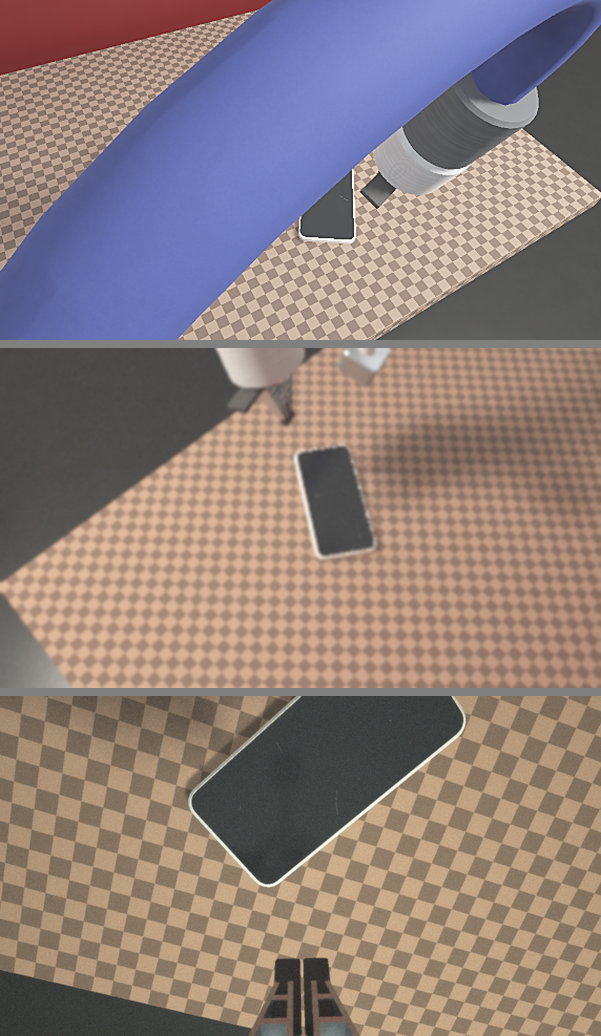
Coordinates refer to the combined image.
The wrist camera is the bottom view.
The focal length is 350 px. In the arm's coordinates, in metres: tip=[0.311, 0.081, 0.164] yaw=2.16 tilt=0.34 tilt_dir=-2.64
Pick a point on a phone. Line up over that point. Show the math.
Phone: at (317, 774)
Going straight down, the gripper lands at: (295, 883)
Error right in the image ~ 0.014 m
Error up in the image ~ 0.065 m
Image right, in the arm's axes = (cos(yaw), sin(yaw)) = (cos(2.16), sin(2.16)) = (-0.556, 0.831)
Image up, in the arm's axes = (-sin(yaw), cos(yaw)) = (-0.831, -0.556)
Move = error right * image right + error up * image up = 0.014 * (-0.556, 0.831) + 0.065 * (-0.831, -0.556) = (-0.062, -0.025) m
Goal = tip + move = (0.311, 0.081) + (-0.062, -0.025) = (0.249, 0.056) m
Length of the move = sqrt((-0.062)**2 + (-0.025)**2) = 0.067 m
Already lined up (within 0.02 m)? 0.067 >= 0.02, so no
